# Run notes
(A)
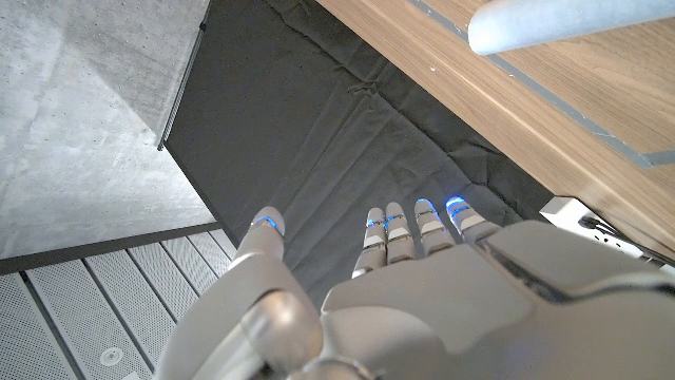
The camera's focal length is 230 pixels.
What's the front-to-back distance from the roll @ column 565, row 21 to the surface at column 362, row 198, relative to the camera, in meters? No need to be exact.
0.59 m

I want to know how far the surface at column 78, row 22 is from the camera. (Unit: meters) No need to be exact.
0.75 m

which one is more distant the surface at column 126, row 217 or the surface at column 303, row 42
The surface at column 126, row 217

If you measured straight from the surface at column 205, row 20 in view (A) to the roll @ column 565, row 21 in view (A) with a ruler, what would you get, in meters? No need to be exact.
1.25 m

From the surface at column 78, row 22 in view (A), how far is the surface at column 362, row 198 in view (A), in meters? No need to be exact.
1.05 m

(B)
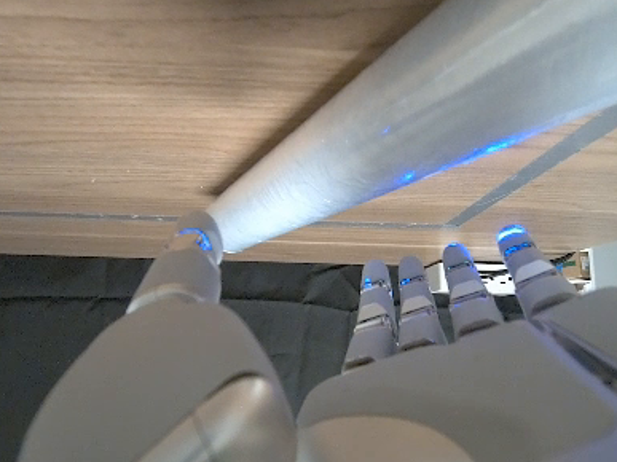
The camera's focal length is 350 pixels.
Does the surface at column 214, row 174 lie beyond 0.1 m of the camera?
Yes

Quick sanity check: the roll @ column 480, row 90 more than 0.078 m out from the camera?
Yes

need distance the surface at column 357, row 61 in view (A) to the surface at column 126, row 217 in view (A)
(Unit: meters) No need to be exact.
1.51 m

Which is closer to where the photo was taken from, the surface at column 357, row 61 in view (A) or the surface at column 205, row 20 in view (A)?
The surface at column 357, row 61 in view (A)

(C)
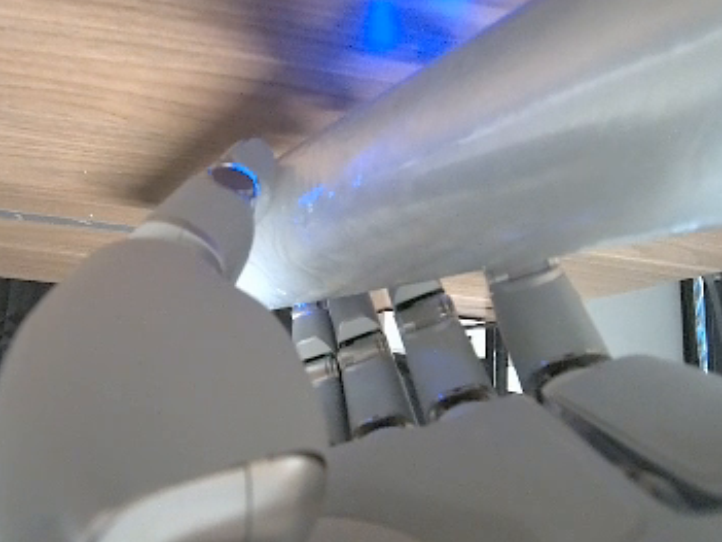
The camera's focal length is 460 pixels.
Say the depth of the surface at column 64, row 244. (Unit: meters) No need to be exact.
0.37 m

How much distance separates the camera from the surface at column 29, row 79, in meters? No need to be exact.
0.17 m

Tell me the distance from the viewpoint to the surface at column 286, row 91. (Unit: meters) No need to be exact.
0.18 m

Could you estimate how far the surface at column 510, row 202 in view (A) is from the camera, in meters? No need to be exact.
0.59 m

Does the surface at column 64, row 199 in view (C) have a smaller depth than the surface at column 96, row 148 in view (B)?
No

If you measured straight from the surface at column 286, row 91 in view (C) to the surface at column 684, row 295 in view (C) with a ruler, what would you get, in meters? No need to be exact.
2.05 m

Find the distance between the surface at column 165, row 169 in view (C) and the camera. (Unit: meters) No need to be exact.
0.24 m

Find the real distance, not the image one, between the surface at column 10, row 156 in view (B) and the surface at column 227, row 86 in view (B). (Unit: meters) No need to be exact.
0.18 m

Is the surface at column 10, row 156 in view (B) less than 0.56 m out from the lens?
Yes

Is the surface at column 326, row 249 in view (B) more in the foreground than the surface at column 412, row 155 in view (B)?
No

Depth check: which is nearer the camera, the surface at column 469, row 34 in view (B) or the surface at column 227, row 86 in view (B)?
The surface at column 469, row 34 in view (B)

